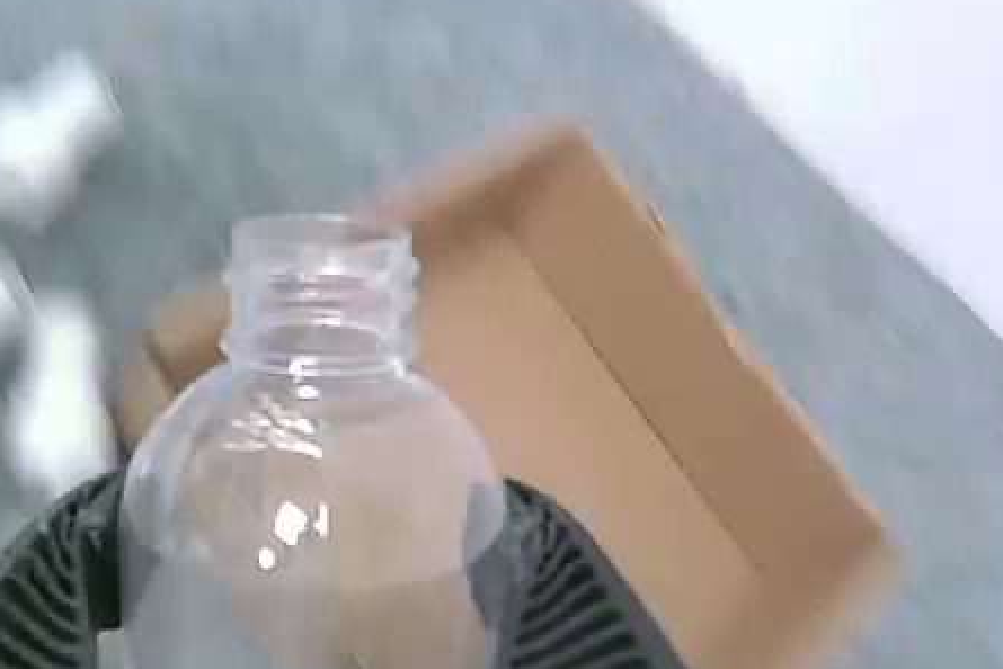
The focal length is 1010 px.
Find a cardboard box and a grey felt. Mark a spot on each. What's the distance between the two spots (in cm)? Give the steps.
Cardboard box: pixel (569, 327), depth ≈ 34.0 cm
Grey felt: pixel (318, 1), depth ≈ 35.6 cm
Difference in the image plane ≈ 14.2 cm
Depth difference = 35.6 − 34.0 = 1.6 cm
Total distance = √(difference in the image plane² + depth difference²) = √(14.2² + 1.6²) = 14.3 cm
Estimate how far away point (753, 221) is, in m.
0.409
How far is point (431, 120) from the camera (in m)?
0.357
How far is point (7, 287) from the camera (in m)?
0.269
